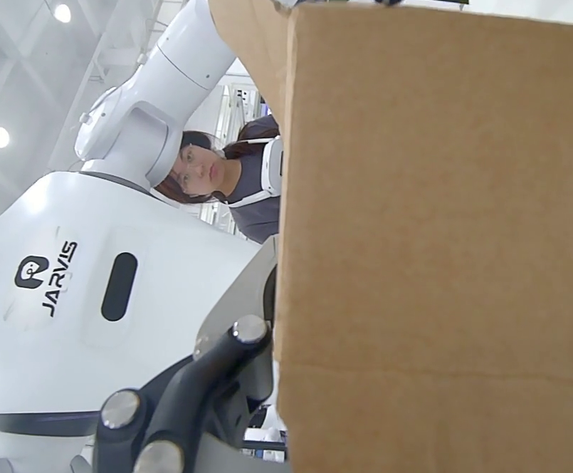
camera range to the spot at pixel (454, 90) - 7 cm
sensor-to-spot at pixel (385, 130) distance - 7 cm
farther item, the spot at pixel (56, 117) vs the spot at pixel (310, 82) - the spot at pixel (56, 117)
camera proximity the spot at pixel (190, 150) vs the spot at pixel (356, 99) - the spot at pixel (356, 99)
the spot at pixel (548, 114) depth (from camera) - 6 cm
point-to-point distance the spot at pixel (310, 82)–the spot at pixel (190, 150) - 93 cm
